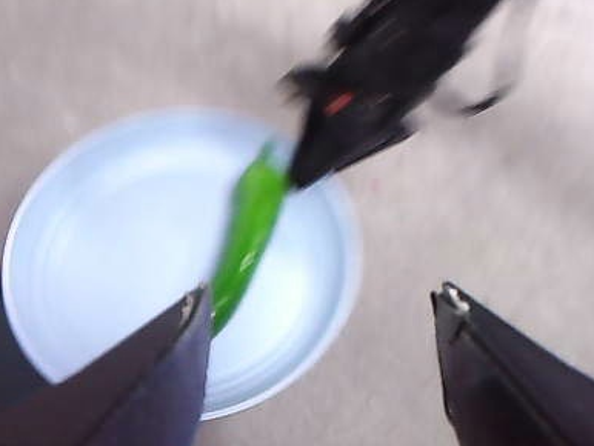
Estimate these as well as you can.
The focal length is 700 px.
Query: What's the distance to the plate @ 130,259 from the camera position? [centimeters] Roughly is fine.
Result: 50 centimeters
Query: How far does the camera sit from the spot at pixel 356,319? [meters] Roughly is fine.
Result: 0.50 meters
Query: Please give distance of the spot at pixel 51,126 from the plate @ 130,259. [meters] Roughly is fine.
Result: 0.17 meters
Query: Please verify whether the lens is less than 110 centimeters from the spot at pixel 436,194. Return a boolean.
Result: true
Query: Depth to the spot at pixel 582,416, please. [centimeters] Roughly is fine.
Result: 8 centimeters
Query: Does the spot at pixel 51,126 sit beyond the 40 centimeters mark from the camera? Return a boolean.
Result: true
